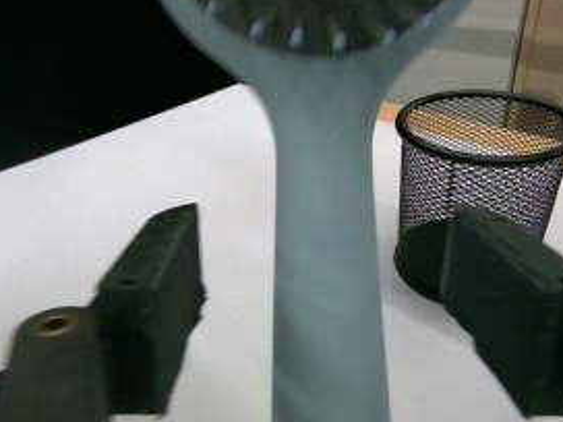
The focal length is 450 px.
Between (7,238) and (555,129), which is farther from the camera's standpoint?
(7,238)

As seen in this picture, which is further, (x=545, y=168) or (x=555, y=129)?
(x=555, y=129)

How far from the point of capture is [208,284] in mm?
290

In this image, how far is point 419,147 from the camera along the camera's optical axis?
0.221 metres

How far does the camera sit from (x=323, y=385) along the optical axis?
0.092 m

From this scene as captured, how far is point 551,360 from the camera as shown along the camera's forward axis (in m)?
0.069

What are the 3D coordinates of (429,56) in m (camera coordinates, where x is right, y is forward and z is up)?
(0.492, 1.483, 0.512)

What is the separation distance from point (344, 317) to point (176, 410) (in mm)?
157

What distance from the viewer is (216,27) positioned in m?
0.101

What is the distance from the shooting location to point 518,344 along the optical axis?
0.074 metres

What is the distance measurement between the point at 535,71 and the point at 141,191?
1328 mm

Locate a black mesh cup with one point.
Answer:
(483,183)

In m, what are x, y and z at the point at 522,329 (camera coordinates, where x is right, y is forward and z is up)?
(0.040, 0.073, -0.020)

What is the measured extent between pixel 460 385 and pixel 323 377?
15.2 centimetres

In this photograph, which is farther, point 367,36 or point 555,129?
point 555,129

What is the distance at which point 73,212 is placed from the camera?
1.249 feet

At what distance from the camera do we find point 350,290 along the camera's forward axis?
93 millimetres

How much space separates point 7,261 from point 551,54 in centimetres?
143.1
